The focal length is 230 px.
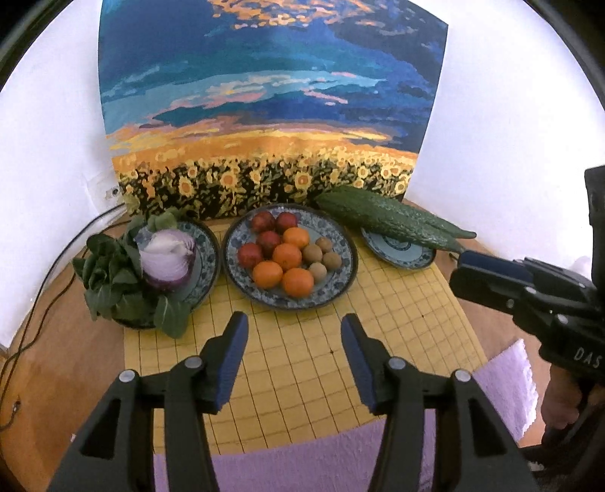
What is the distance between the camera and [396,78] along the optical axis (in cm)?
23.7

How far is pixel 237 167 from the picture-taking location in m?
0.297

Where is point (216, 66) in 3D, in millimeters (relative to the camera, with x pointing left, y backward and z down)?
(87, -188, -222)

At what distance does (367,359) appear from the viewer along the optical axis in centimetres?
8.2

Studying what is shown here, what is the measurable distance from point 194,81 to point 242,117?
8.1 cm

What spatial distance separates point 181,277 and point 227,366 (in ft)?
0.547

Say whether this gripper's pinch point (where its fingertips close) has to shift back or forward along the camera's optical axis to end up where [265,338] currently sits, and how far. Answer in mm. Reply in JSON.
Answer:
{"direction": "forward", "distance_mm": 110}

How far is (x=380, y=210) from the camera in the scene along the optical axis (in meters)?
0.316

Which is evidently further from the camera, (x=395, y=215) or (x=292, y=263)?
(x=395, y=215)

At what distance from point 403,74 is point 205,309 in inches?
16.73

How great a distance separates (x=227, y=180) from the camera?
1.005 ft

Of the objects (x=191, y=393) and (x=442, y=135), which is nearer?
(x=191, y=393)

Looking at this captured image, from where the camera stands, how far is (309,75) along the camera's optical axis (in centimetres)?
22.3

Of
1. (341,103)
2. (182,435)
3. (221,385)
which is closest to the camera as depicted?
(182,435)

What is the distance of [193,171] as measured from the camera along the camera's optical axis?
28.0cm

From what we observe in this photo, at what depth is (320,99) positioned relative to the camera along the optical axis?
0.252 m

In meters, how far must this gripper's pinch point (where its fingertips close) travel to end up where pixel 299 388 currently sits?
0.127

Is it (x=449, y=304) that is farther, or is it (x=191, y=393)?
(x=449, y=304)

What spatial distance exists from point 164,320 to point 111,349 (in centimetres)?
10.4

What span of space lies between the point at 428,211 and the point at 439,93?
25.8 centimetres

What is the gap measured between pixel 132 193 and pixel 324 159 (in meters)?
0.290

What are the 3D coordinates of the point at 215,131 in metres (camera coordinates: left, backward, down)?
(0.097, -0.251, -0.160)

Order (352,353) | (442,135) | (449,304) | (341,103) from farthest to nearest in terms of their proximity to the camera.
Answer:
1. (442,135)
2. (449,304)
3. (341,103)
4. (352,353)

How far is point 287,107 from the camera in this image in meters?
0.252

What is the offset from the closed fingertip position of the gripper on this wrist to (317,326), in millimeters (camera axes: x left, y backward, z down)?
(-29, -126, 43)

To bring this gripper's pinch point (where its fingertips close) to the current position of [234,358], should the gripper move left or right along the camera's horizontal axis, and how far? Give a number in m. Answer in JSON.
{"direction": "left", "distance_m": 0.025}

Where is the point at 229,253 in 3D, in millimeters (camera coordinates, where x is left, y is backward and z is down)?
(80, -287, -7)
